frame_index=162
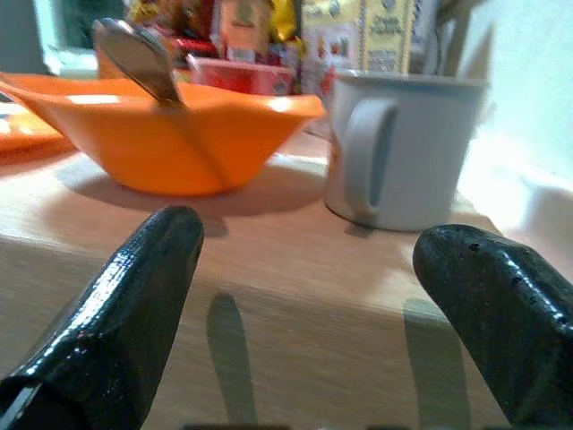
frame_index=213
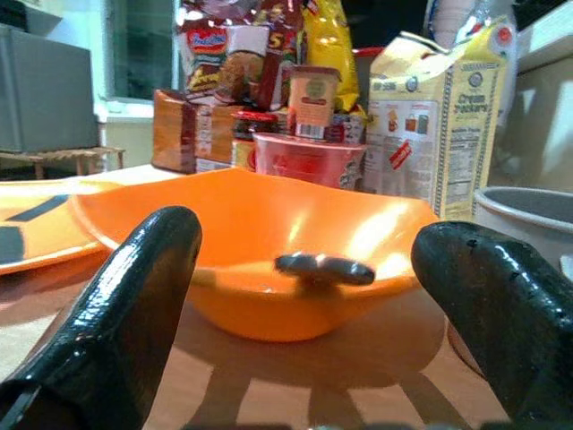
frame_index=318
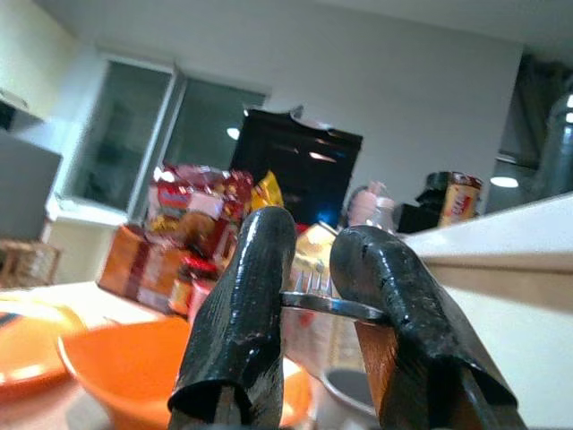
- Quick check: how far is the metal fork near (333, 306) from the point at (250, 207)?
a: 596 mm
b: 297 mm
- a
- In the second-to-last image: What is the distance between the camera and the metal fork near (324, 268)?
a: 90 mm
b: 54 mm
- a
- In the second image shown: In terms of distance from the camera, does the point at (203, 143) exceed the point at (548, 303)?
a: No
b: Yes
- b
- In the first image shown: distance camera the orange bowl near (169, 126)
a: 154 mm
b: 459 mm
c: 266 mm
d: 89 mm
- a
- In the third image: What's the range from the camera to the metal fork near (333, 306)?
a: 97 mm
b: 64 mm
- b
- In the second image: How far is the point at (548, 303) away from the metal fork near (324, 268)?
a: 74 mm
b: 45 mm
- b
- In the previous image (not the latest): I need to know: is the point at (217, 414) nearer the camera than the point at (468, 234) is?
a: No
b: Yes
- a
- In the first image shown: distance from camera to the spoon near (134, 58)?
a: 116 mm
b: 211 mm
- a
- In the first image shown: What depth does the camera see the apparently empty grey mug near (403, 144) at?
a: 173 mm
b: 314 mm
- a
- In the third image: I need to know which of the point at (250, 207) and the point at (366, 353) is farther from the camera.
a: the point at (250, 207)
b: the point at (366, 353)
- a
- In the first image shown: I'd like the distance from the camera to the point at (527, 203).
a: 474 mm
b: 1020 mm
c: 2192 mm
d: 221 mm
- d
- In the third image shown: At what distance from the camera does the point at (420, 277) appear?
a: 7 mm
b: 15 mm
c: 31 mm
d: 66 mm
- d
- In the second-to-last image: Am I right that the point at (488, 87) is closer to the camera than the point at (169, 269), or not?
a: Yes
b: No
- b
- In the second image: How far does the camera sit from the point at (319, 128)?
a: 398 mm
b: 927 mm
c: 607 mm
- a
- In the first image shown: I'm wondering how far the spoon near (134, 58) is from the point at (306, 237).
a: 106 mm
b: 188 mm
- a
